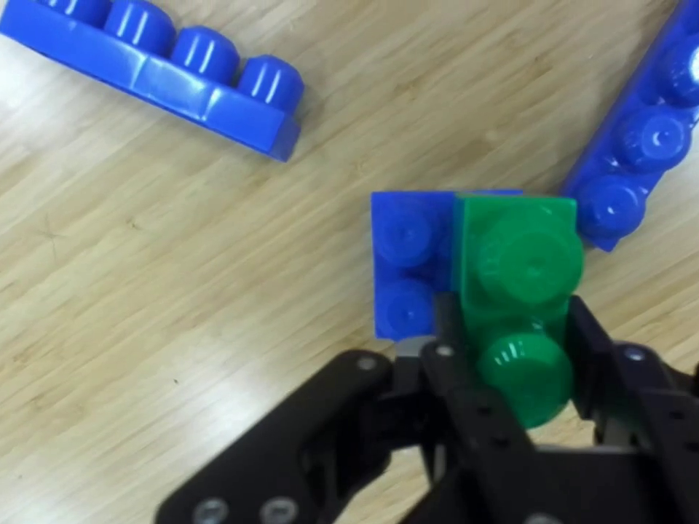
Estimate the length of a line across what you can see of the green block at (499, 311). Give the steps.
Real size ≈ 3.0 cm
Edge pixels: (461, 311), (567, 313)
Size in the image = √((567 - 461)² + (313 - 311)²) = 106 px
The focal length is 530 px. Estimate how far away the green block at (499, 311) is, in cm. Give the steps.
Distance from the camera = focal length × real size / size in the image = 530 × 3.0 / 106 = 15.0 cm
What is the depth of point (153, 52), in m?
0.23
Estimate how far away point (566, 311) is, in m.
0.16
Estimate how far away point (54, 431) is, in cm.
28.8
